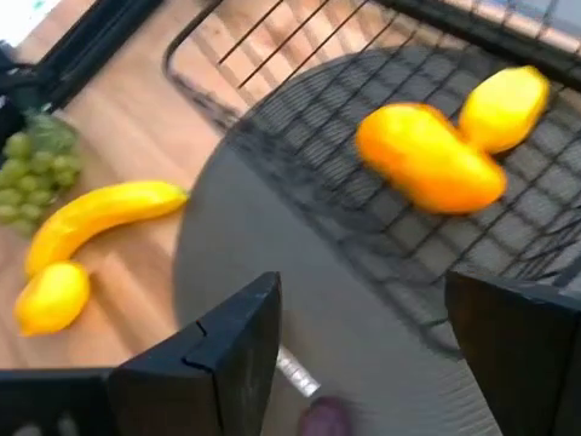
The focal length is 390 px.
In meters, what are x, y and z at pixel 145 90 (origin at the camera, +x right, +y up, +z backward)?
(-0.170, 0.152, -0.484)

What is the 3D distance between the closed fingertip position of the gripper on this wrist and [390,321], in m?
0.198

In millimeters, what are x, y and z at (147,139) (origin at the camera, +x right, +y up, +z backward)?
(-158, 87, -454)

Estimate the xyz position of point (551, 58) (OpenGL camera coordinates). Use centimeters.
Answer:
(21.1, 12.9, -29.5)

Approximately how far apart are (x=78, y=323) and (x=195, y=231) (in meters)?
0.147

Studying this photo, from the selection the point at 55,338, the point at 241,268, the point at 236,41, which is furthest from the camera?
the point at 236,41

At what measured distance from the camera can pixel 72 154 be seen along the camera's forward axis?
462mm

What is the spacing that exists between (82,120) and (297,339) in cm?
39.0

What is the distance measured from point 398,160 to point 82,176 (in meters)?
0.369

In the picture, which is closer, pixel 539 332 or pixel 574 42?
pixel 539 332

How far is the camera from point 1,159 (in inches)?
19.49

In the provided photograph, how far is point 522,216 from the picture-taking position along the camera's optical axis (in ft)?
0.904

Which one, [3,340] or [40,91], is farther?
[40,91]

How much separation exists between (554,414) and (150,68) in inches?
20.82

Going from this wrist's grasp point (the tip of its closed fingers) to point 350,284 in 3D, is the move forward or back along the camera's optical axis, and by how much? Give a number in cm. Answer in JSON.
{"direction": "forward", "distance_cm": 20.2}

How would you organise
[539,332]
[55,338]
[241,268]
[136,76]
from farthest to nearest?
[136,76] → [55,338] → [241,268] → [539,332]

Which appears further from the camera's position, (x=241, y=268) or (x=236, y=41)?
(x=236, y=41)

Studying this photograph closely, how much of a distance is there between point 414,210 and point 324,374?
146 millimetres

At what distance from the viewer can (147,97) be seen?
1.570 ft

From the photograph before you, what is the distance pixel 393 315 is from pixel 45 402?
0.277 meters

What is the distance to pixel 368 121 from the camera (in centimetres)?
30.0

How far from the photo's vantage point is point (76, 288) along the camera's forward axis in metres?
0.387

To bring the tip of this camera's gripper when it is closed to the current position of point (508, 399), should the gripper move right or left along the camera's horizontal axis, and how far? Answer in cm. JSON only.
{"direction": "right", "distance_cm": 2.1}

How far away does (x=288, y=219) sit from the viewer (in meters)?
0.350

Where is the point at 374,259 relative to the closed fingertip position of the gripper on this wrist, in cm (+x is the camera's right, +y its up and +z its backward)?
(4.6, -1.5, -20.1)

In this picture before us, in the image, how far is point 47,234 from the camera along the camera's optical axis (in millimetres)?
411

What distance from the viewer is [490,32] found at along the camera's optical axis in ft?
1.065
